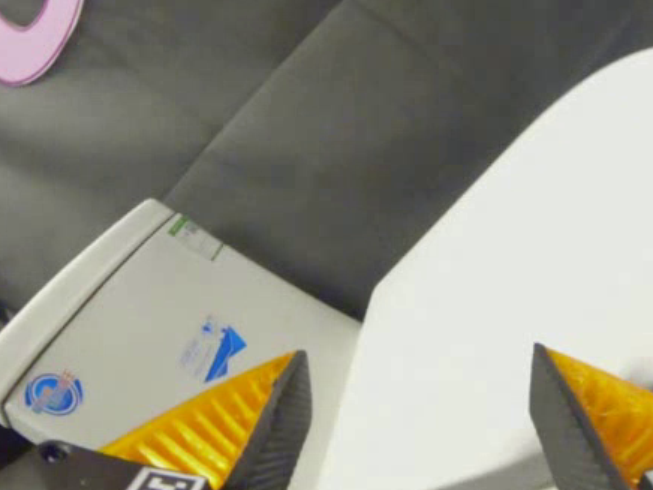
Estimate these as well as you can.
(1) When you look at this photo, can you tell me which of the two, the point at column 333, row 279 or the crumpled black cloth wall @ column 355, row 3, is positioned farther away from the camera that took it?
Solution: That would be the point at column 333, row 279.
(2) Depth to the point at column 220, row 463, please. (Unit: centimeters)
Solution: It's roughly 9.8 centimeters from the lens.
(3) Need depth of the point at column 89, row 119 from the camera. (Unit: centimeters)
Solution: It's about 65.2 centimeters away.
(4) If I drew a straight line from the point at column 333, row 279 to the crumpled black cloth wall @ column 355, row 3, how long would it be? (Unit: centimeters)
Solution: I get 43.9 centimeters.
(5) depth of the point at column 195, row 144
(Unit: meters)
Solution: Roughly 0.658 meters from the viewpoint.
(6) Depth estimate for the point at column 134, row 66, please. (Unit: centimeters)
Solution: I'd estimate 62.1 centimeters.
